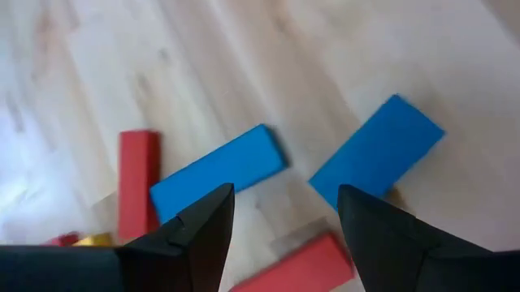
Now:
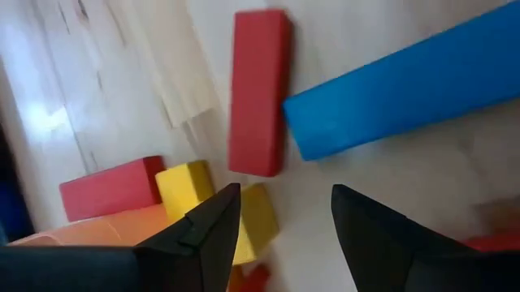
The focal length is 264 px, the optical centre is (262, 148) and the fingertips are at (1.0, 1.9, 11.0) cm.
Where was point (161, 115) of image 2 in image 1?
[77, 200]
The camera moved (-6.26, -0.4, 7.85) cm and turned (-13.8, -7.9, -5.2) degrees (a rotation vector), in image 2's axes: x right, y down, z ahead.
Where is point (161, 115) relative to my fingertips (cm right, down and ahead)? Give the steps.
In image 1: (77, 200)
Lens distortion: small, but there's too little parallax to triangulate reliably
Estimated depth ≈ 16.5 cm
Right of the camera = (x − centre x) × depth ÷ focal length = (161 − 262) × 16.5 ÷ 264 = -6.3 cm
Down from the camera = (y − centre y) × depth ÷ focal length = (115 − 148) × 16.5 ÷ 264 = -2.1 cm
From the fingertips = (right, down, depth) − fingertips = (-6.3, -2.1, 16.5) − (1.0, 1.9, 11.0) = (-7.3, -4.0, 5.5) cm
Between the fingers? no
